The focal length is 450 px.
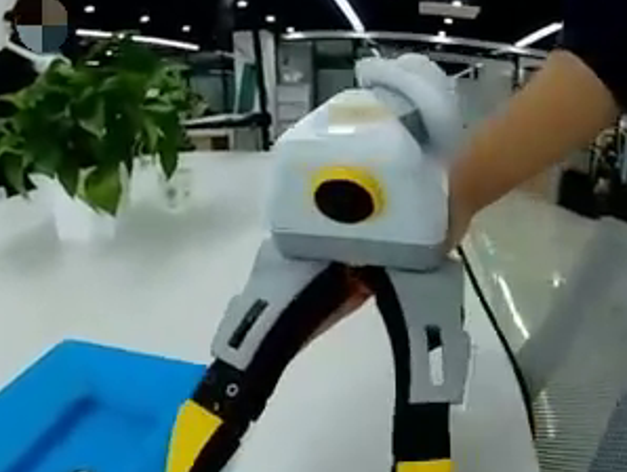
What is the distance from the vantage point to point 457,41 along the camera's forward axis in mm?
5641

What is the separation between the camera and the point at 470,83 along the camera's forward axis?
5.746 meters

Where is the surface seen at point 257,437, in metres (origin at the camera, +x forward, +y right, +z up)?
(0.280, -0.034, -0.136)

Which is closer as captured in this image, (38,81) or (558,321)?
(558,321)

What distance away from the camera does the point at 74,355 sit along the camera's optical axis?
0.279 metres

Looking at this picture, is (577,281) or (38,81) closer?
(577,281)

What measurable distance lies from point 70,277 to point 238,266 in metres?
0.230

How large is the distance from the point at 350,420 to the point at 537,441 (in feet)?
0.538

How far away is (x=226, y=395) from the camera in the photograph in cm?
17.4

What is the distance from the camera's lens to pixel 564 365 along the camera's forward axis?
0.336m

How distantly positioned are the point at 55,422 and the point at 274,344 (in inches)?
7.51

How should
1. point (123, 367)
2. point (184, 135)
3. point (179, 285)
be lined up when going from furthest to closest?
point (184, 135) > point (179, 285) > point (123, 367)

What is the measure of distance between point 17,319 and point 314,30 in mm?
6125

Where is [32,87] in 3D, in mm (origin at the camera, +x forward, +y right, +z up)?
(607, -447, 268)

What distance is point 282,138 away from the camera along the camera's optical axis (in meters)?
0.164

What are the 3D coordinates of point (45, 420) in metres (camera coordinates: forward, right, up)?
(0.246, -0.182, -0.126)

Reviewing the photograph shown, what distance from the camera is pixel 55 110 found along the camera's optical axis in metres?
0.549

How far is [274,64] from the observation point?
569.6 centimetres

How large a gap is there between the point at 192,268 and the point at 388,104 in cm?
44.9

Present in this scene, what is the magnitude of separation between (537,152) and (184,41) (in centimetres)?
600.4

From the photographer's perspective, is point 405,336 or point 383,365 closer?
point 405,336

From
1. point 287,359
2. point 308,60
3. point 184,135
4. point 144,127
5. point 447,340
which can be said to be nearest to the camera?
point 447,340

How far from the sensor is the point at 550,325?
0.375 meters
